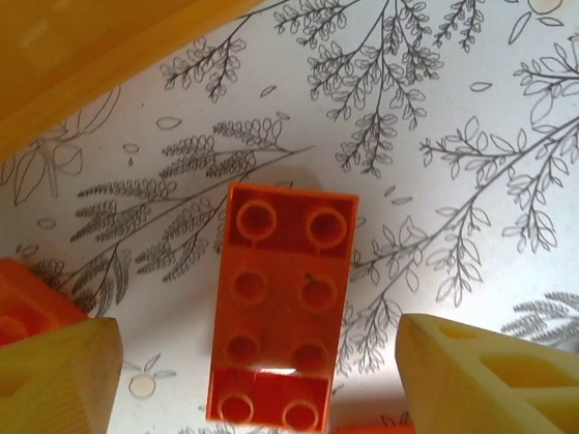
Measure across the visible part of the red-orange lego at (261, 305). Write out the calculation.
Actual size ≈ 3.1 cm
Edges: (217, 301), (342, 315)
Size in the image = √((342 - 217)² + (315 - 301)²) = 126 px
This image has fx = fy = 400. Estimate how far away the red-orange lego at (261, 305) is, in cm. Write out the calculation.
Distance from the camera = focal length · actual size / size in the image = 400 · 3.1 / 126 = 9.8 cm
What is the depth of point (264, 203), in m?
0.09
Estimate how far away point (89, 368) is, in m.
0.08
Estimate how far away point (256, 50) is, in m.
0.11
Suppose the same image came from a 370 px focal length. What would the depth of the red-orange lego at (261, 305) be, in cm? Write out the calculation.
Distance from the camera = focal length · actual size / size in the image = 370 · 3.1 / 126 = 9.1 cm
